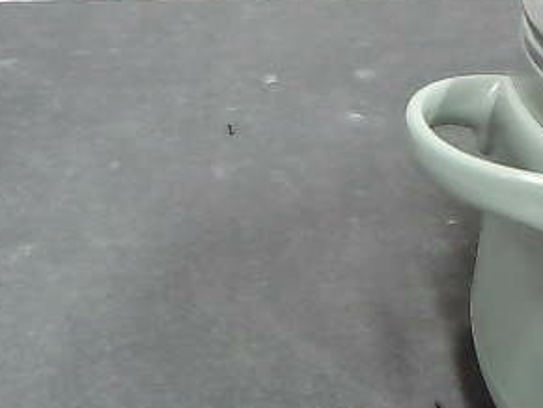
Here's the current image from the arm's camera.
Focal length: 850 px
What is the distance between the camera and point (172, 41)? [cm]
Around 65.7 cm.
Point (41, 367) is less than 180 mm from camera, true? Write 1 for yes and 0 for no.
0
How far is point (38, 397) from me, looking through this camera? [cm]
Somewhere near 31.9 cm.
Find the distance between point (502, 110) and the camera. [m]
Depth: 0.240 m.
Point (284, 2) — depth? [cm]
73.4 cm or so.
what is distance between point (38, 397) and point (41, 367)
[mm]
roughly 17 mm
